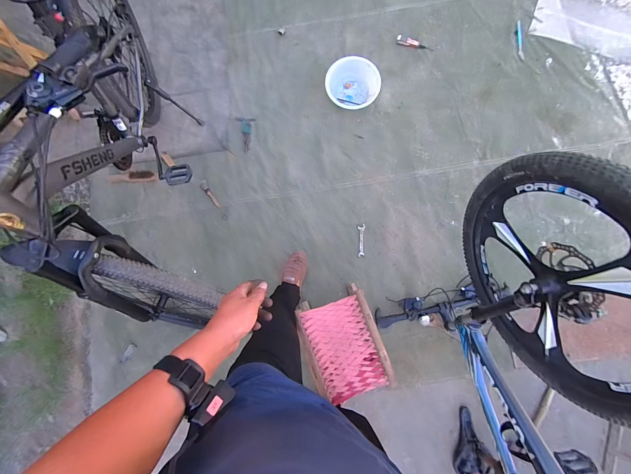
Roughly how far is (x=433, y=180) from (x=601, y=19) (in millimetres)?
1197

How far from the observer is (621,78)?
134.0 cm

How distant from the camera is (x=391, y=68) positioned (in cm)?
135.5

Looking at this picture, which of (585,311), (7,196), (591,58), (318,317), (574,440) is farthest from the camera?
(591,58)

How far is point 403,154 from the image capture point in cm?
129.7

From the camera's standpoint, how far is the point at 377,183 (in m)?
1.283

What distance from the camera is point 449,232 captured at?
1.216 metres

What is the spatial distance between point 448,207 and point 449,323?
49.8 centimetres

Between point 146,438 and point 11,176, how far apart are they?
1.659 ft

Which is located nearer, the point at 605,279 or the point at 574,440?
the point at 605,279

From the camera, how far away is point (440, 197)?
125.4cm

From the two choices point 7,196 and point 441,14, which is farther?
point 441,14

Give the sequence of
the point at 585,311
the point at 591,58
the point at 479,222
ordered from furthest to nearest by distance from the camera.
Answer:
the point at 591,58, the point at 479,222, the point at 585,311

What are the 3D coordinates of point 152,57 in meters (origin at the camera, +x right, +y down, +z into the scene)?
(-0.804, -0.884, 1.367)

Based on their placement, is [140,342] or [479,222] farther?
[140,342]

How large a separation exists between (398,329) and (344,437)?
923mm

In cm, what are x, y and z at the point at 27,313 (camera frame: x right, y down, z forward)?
(-131.7, 34.9, 127.0)

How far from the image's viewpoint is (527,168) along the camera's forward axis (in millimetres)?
548

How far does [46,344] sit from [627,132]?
2.793m

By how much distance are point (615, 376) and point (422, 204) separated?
1.022 m

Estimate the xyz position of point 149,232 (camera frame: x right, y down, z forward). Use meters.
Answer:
(-0.775, -0.019, 1.293)

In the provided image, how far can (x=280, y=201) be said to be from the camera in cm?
127.1

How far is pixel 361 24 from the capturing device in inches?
53.78
